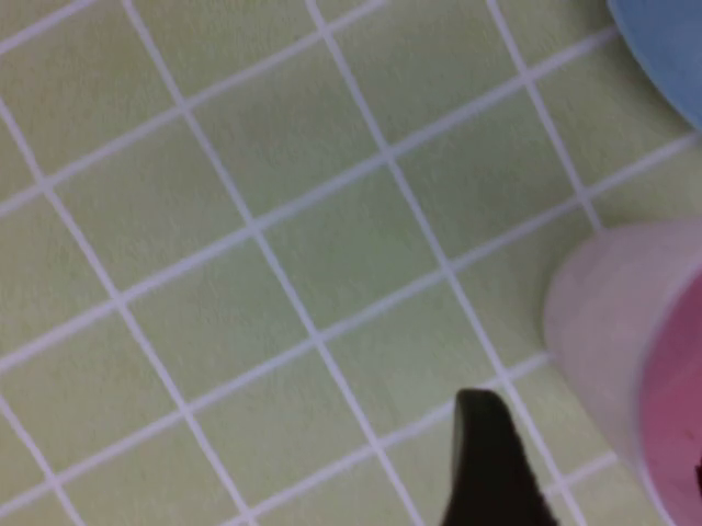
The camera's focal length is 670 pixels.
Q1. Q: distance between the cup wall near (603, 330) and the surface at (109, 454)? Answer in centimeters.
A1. It's about 17.9 centimeters.

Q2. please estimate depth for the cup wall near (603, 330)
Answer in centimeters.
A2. The cup wall near (603, 330) sits about 19.6 centimeters away.

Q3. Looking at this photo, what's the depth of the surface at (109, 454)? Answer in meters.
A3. Somewhere near 0.249 meters.

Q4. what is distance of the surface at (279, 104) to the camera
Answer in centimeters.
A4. 24.2 centimeters.

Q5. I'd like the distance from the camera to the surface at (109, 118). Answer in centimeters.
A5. The depth is 24.1 centimeters.

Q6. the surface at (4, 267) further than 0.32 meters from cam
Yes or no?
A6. no

